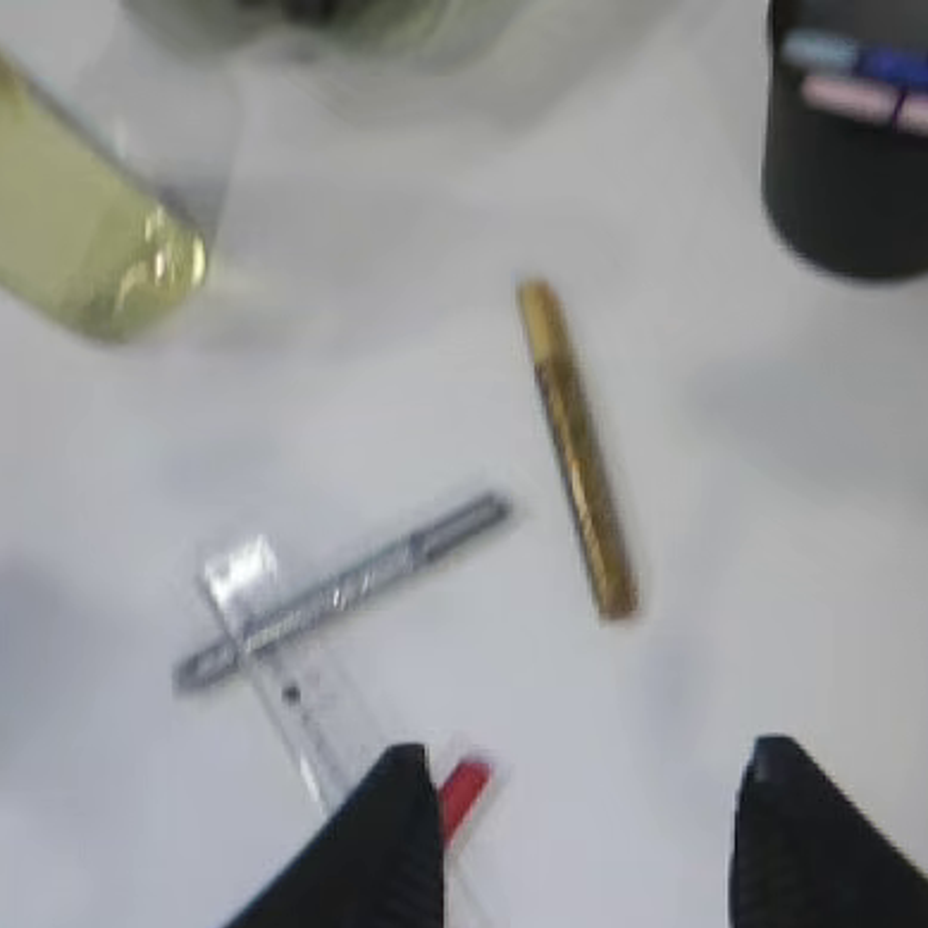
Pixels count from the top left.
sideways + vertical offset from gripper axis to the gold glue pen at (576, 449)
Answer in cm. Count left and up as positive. -0.3, -6.9
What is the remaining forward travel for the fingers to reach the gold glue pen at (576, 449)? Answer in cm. 27.7
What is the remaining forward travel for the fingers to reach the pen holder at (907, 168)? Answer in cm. 23.6
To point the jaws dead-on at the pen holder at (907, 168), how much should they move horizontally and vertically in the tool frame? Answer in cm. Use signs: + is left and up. -9.5, 2.9
